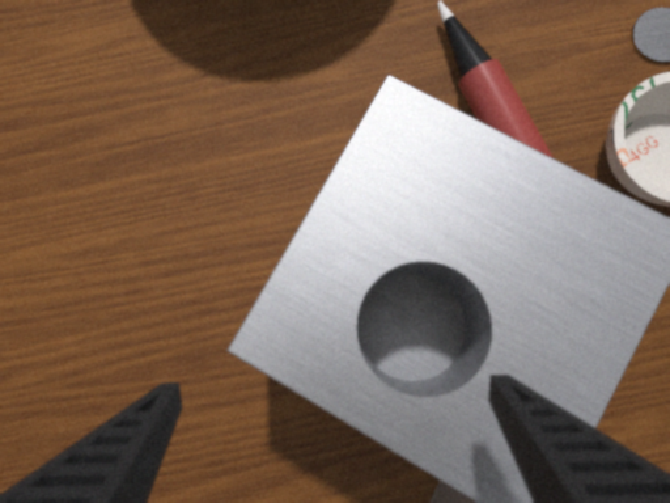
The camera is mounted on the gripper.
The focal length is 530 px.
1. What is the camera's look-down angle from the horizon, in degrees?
82 deg
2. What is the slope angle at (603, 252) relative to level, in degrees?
0 deg
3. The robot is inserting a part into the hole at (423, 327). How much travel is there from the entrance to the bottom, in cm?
4.0 centimetres
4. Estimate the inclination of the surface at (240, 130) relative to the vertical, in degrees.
90 deg
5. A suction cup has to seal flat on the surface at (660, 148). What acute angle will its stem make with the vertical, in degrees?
0 deg
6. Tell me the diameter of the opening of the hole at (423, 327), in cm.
3.7 centimetres
